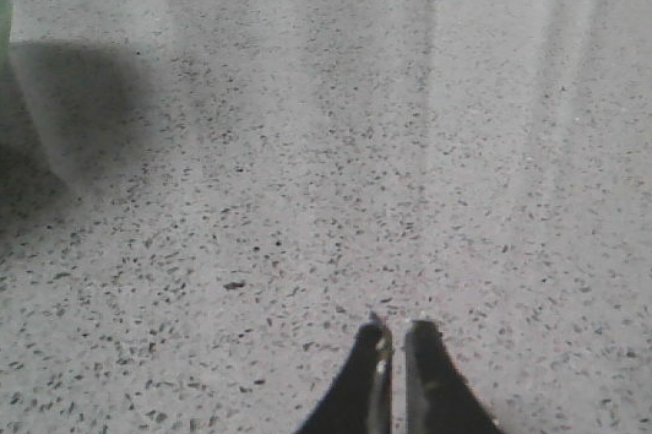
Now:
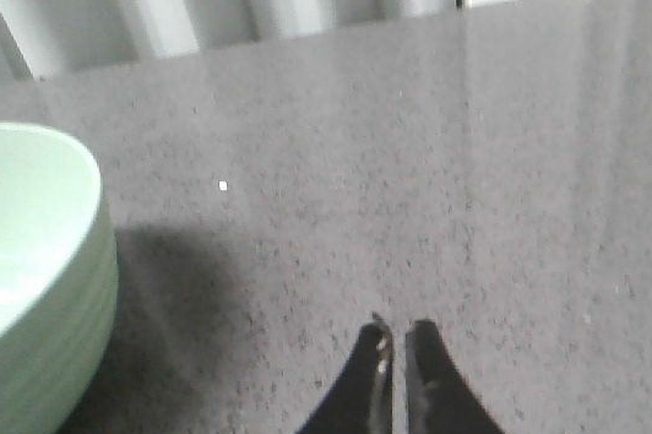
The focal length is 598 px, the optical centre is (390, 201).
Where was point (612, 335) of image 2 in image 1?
[569, 151]
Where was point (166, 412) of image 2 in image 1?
[53, 182]
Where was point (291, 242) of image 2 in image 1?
[225, 65]
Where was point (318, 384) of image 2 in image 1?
[238, 170]
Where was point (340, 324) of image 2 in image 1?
[271, 127]
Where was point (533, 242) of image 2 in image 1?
[492, 81]
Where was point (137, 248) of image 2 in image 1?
[49, 58]
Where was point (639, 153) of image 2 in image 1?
[607, 27]
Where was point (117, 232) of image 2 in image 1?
[27, 44]
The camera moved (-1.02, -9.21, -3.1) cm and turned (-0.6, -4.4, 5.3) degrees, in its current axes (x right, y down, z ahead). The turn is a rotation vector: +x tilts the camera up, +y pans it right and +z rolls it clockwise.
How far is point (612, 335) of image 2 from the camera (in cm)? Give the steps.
In image 1: (569, 151)
Lens distortion: small
Without the rotation = (569, 151) rotated by (0.6, 4.4, -5.3) degrees = (615, 124)
Shift in y = 124 - 335 = -211 px
Pixels from centre = 124 - 201 = -77 px
Depth = (focal length * move down - pixels from centre * move ahead) / shift = (598 * (-9.21) - (-77) * (-3.1)) / (-211) = (-5507.58 - 238.7) / (-211) = -5746.28 / (-211) = 27.2 cm
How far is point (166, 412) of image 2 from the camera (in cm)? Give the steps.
In image 1: (53, 182)
Lens distortion: small
Without the rotation = (53, 182) rotated by (0.6, 4.4, -5.3) degrees = (110, 205)
Shift in y = 205 - 412 = -207 px
Pixels from centre = 205 - 201 = 4 px
Depth = (focal length * move down - pixels from centre * move ahead) / shift = (598 * (-9.21) - 4 * (-3.1)) / (-207) = (-5507.58 - (-12.4)) / (-207) = -5495.18 / (-207) = 26.5 cm
